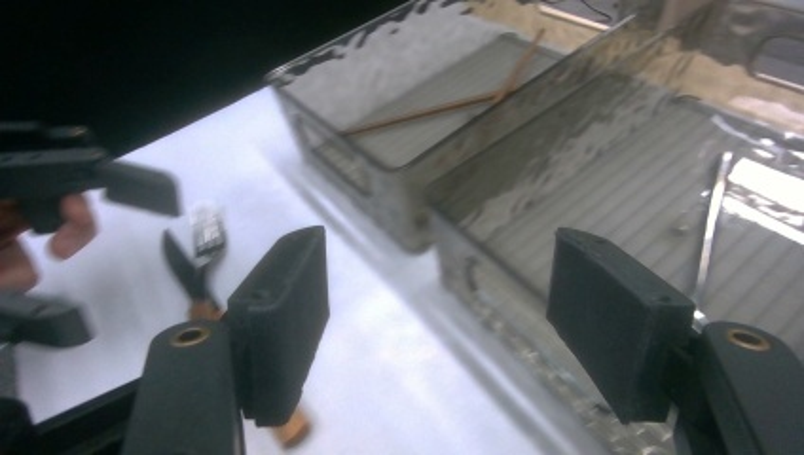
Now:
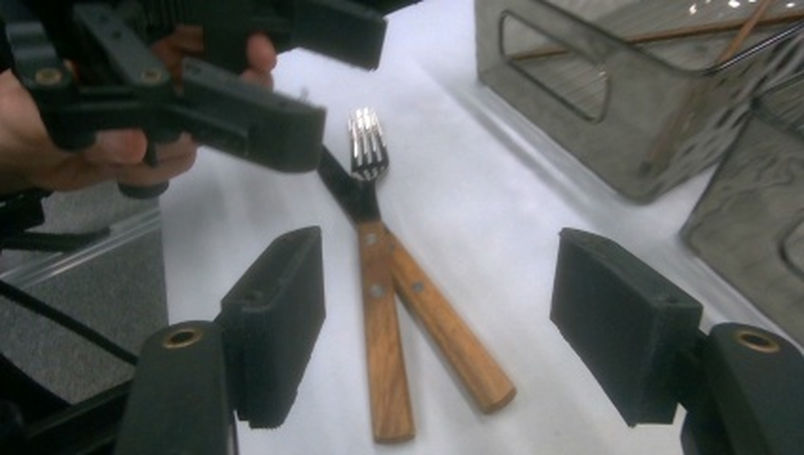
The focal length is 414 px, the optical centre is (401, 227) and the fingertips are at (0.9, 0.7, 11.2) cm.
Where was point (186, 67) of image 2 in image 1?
out of view
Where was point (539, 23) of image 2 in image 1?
[314, 127]
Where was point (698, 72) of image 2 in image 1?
[402, 168]
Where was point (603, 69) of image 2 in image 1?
[354, 164]
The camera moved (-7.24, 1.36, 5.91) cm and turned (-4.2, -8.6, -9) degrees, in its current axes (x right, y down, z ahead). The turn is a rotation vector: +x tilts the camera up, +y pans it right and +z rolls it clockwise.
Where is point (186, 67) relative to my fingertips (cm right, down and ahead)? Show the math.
Same point in image 1: out of view, so can't triangulate
Estimated depth ≈ 11.6 cm
Right of the camera = (x − centre x) × depth ÷ focal length = (186 − 401) × 11.6 ÷ 414 = -6.0 cm
Down from the camera = (y − centre y) × depth ÷ focal length = (67 − 227) × 11.6 ÷ 414 = -4.5 cm
Offset = (right, down, depth) − fingertips = (-6.0, -4.5, 11.6) − (0.9, 0.7, 11.2) = (-6.9, -5.2, 0.4) cm
Would closing now pinch that exact spot? no
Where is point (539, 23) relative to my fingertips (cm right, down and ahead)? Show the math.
Same point in image 1: (314, 127)
Lens distortion: small
Without the rotation = (314, 127) rotated by (4.2, 8.6, 9) degrees = (395, 89)
Disparity in x = 395 − 539 = -144 px
Pixels from centre = 395 − 401 = -6 px
Depth = (focal length × move right − pixels from centre × move ahead) ÷ disparity = (414 × (-7.24) − (-6) × 5.91) ÷ (-144) = (-2997.36 − (-35.46)) ÷ (-144) = -2961.9 ÷ (-144) = 20.6 cm
Right of the camera ≈ 6.9 cm
Down from the camera ≈ -10.3 cm
Offset = (right, down, depth) − fingertips = (6.9, -10.3, 20.6) − (0.9, 0.7, 11.2) = (6.0, -11.0, 9.4) cm
Would closing now pinch that exact spot? no
